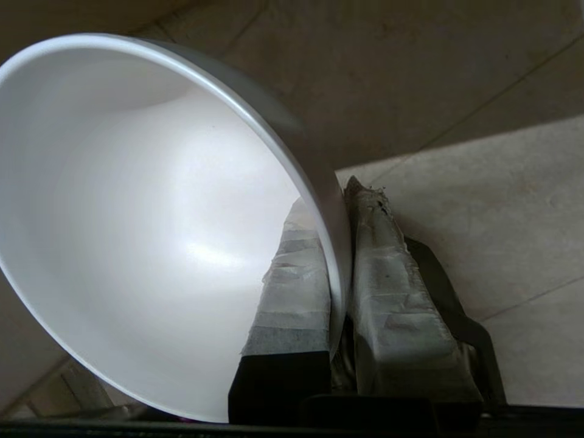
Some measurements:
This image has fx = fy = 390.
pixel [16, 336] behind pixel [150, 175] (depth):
891 mm
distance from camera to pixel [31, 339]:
1083 mm
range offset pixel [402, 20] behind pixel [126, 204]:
414 mm
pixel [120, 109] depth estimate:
138 mm
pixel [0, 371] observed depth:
1003 mm
